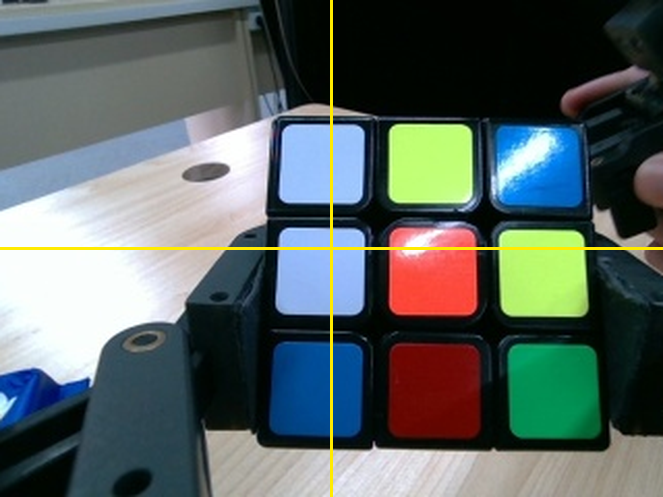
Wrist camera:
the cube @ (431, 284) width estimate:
6.1 centimeters.
